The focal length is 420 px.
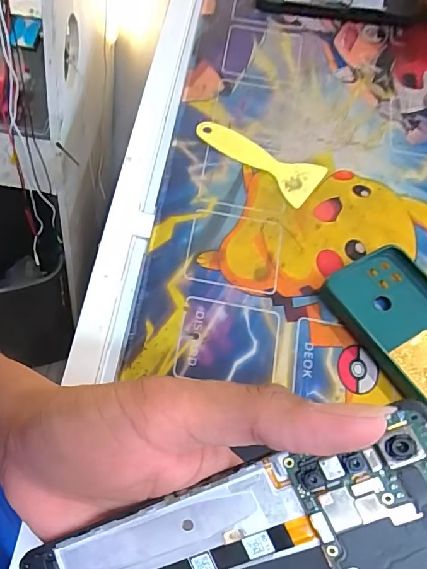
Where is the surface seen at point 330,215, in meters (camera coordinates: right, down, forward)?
(0.094, -0.047, 0.445)

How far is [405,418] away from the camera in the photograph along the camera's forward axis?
5.73 inches

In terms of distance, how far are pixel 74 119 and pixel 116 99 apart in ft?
1.311

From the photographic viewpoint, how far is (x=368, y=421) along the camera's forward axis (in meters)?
0.121

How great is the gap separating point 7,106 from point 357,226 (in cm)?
70.1

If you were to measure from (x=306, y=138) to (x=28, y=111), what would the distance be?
1.981 feet

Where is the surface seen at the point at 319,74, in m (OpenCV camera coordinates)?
(0.091, -0.190, 0.550)

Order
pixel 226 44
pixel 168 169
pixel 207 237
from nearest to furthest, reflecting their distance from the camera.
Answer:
pixel 207 237
pixel 168 169
pixel 226 44

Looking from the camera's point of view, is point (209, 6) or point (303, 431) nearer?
point (303, 431)

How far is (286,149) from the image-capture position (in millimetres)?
484

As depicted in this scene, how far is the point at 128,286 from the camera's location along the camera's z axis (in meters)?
0.365

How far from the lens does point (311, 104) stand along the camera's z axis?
0.525m

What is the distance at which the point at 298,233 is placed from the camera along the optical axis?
427mm

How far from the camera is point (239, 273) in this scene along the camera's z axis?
0.392 metres

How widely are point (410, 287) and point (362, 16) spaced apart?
0.330 meters

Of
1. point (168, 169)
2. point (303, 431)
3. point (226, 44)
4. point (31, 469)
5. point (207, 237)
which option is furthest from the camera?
point (226, 44)

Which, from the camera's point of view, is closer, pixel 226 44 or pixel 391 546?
pixel 391 546

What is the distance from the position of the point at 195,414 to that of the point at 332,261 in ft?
1.001

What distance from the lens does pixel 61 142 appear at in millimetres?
876

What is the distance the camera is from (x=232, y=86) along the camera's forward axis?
525 mm

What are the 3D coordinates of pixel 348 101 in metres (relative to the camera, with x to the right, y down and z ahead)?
(0.118, -0.159, 0.536)

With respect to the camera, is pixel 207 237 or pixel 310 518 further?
pixel 207 237

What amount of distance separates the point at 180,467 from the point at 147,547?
0.127 ft
